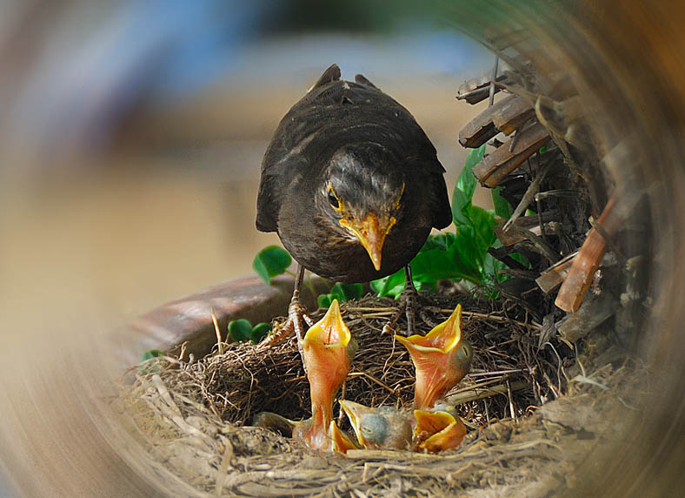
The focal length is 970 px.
### I want to know how far the bark piece at column 511, row 157 is from the camera.
47.6 cm

### At what distance from the camera does the wooden stick at column 588, row 261 appear?
41.2 cm

### Of the two, point column 261, row 215 and point column 670, row 50, which is closest to the camera?
point column 670, row 50

